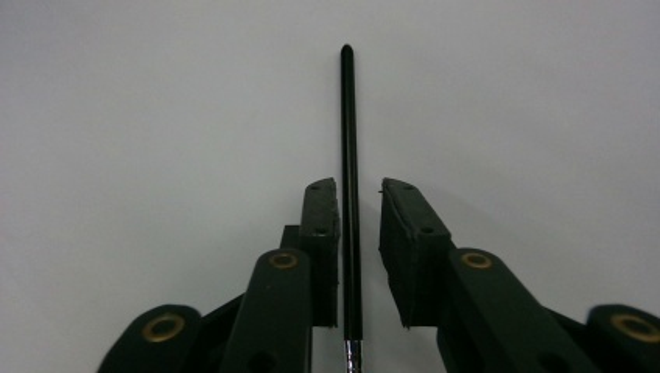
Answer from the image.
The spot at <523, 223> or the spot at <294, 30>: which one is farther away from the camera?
The spot at <294, 30>
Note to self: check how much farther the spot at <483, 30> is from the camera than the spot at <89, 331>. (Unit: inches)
Approx. 1.8 inches
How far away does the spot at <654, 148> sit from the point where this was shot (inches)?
Approx. 5.1 inches
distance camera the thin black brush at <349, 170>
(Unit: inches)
Approx. 4.3 inches
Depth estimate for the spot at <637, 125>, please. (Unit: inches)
Approx. 5.3 inches
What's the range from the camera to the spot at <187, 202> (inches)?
Approx. 4.8 inches
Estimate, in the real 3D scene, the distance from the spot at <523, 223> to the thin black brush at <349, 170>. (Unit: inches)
Approx. 2.6 inches
